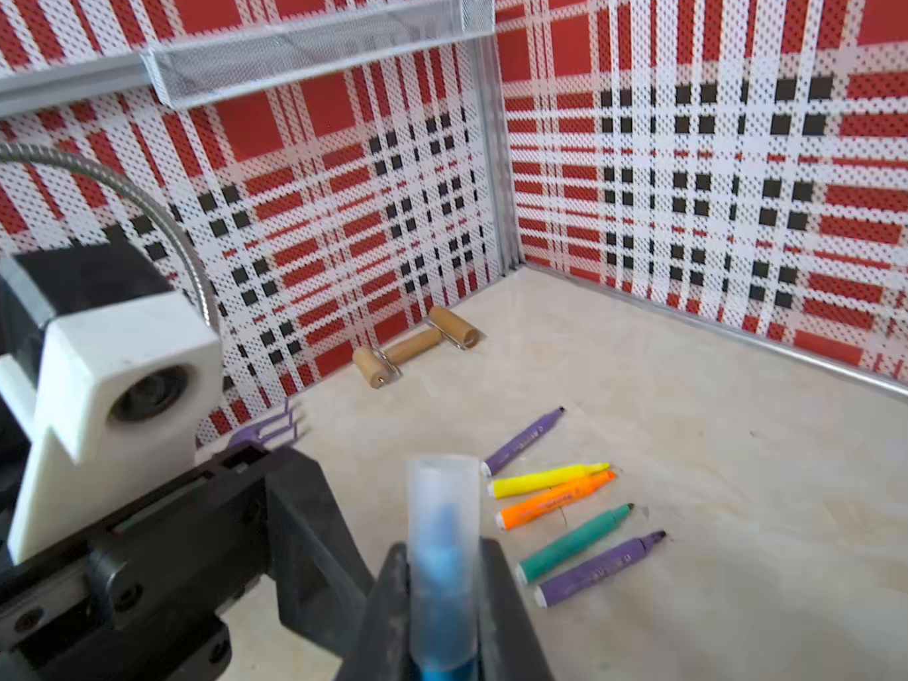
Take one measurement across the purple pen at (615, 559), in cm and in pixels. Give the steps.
Real size ≈ 12.4 cm
Edges: (537, 600), (666, 533)
Size in the image = √((666 − 537)² + (600 − 533)²) = 145 px
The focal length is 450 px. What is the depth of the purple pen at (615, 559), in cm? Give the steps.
Depth = focal length × real size / size in the image = 450 × 12.4 / 145 = 38.5 cm
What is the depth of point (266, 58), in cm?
52.5
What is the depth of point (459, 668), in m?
0.073
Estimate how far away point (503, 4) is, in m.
0.687
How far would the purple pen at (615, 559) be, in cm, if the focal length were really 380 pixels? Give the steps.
Depth = focal length × real size / size in the image = 380 × 12.4 / 145 = 32.5 cm
